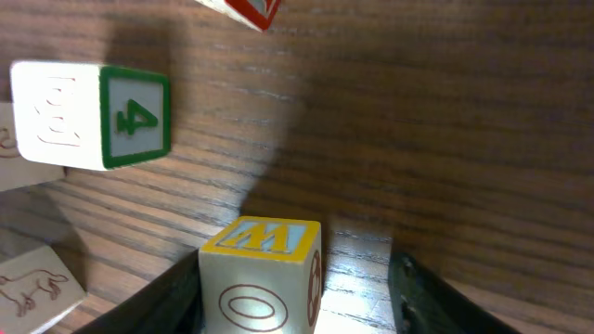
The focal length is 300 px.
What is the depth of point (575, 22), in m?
0.077
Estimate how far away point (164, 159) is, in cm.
11.4
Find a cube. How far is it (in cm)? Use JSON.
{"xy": [261, 258], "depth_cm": 7.6}
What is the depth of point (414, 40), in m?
0.087
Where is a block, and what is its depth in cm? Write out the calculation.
Location: (91, 107)
Edge pixels: (87, 168), (93, 64)
Size in the image = sqrt((93 - 87)**2 + (168 - 64)**2) = 104 px
Real size ~ 2.9 cm
Depth = focal length * real size / size in the image = 300 * 2.9 / 104 = 8.4 cm
